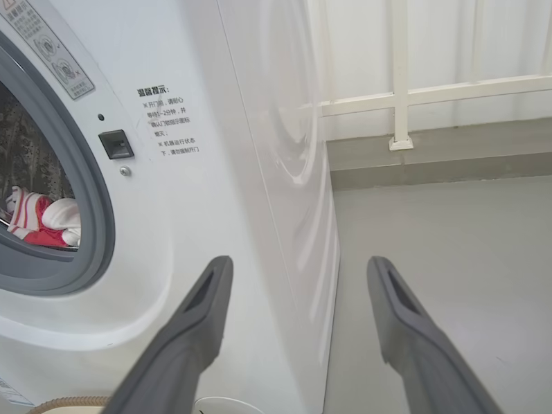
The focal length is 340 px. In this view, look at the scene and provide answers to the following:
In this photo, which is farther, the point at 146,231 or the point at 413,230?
the point at 413,230

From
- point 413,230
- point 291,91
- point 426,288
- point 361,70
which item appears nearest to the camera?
point 291,91

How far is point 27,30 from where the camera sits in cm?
23.4

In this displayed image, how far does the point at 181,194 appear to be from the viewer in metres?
0.26

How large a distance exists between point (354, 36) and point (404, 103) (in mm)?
234

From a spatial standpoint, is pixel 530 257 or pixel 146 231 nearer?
pixel 146 231

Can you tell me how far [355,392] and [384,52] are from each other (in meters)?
0.86

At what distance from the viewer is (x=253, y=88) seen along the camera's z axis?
0.28m

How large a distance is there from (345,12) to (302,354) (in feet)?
2.89

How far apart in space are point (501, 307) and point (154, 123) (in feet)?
2.12

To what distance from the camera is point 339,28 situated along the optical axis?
3.035 feet

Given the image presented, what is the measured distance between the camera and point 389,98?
96.1cm

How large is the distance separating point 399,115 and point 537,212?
1.437 feet

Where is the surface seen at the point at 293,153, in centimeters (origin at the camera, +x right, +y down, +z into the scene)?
(2.1, -6.2, 39.2)

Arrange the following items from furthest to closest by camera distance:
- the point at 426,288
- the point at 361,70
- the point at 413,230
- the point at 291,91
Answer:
the point at 361,70, the point at 413,230, the point at 426,288, the point at 291,91

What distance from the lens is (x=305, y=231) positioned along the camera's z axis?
43.4cm

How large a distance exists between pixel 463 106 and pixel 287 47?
2.820ft

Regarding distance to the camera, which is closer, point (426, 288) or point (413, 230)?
point (426, 288)

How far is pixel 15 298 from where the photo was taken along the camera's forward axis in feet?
1.42

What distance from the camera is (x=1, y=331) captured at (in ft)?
1.49

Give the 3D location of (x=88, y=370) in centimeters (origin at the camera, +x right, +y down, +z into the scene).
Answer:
(-25.2, 22.1, 45.3)

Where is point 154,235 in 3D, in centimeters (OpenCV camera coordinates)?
(-11.2, 2.7, 31.5)

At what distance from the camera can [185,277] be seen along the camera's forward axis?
0.31 metres
